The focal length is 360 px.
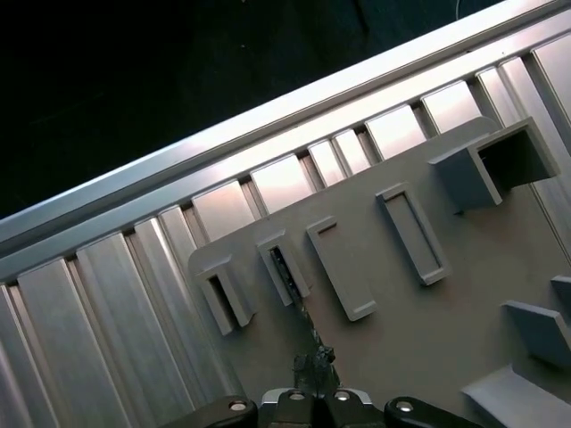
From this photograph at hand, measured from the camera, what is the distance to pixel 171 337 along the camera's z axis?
8.39 inches

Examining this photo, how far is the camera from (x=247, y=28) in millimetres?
1043

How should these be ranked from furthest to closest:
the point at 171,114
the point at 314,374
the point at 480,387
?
the point at 171,114 → the point at 480,387 → the point at 314,374

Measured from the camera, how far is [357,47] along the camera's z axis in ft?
3.408

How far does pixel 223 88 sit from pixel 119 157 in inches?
14.30

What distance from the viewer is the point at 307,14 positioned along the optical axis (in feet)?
3.432

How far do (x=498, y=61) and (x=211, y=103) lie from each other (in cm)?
90.7

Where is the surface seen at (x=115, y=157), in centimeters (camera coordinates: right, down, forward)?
(-49.0, -17.9, 102.1)

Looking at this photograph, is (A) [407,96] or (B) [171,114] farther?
(B) [171,114]

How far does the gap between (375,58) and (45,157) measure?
3.621 feet

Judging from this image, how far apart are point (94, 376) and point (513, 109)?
309 mm

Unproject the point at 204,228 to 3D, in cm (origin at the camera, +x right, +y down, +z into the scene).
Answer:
(-4.9, 0.6, 21.8)

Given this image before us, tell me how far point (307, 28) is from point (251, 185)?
0.990 m

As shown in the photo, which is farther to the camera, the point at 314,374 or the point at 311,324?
the point at 311,324

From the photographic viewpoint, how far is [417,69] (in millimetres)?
225

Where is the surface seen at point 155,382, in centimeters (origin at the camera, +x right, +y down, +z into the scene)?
(-7.8, 9.9, 21.2)

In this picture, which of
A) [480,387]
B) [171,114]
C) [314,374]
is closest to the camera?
[314,374]

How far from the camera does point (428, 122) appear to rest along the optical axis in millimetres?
224

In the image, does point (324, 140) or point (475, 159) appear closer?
point (475, 159)

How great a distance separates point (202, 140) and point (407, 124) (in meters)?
0.128

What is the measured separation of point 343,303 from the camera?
19.8cm

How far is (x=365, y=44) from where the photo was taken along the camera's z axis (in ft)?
3.411

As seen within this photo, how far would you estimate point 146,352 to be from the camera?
21.2 centimetres
